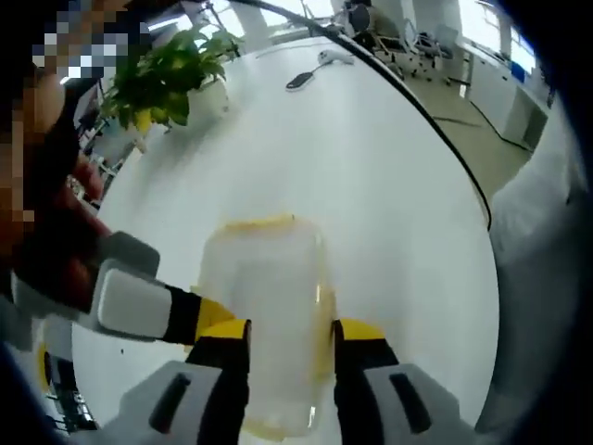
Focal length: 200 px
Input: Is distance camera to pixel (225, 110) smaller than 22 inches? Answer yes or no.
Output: Yes.
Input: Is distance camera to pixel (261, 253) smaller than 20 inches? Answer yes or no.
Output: Yes.
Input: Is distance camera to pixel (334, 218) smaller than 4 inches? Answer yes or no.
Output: No.
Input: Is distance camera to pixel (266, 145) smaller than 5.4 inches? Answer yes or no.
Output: No.
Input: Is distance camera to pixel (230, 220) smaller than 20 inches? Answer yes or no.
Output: Yes.
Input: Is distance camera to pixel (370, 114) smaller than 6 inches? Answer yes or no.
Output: No.
